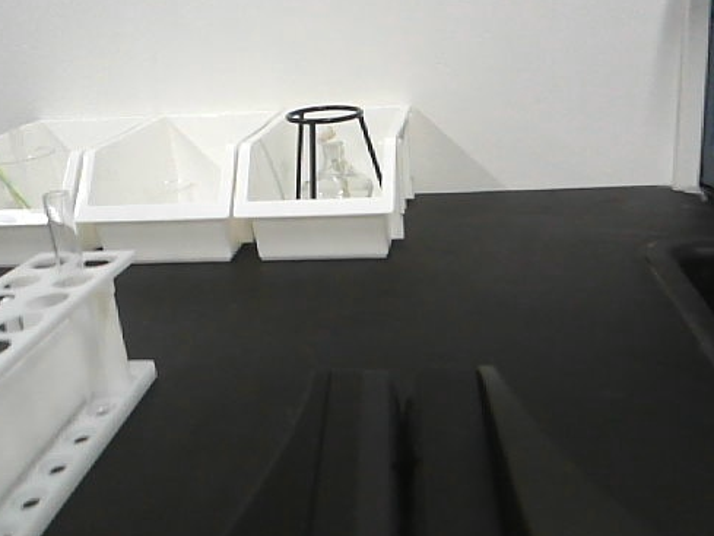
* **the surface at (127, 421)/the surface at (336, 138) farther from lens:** The surface at (336, 138)
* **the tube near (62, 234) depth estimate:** 46.1 centimeters
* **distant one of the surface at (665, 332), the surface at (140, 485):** The surface at (665, 332)
